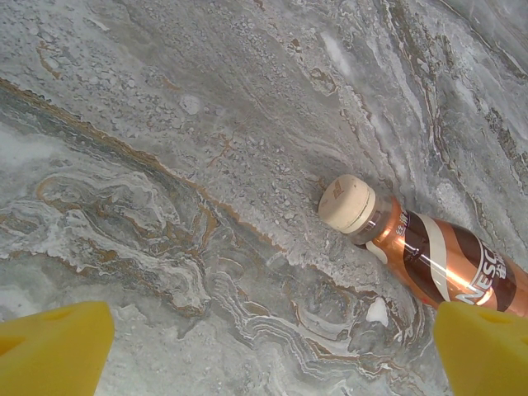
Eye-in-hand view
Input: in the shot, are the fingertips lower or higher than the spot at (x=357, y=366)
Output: higher
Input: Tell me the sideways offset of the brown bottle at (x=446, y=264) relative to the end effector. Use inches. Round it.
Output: right: 4 inches
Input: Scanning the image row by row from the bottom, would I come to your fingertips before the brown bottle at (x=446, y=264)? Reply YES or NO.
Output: YES
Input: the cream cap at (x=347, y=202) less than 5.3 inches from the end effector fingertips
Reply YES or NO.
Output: YES
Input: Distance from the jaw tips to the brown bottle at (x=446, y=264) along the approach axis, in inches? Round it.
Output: approx. 3 inches
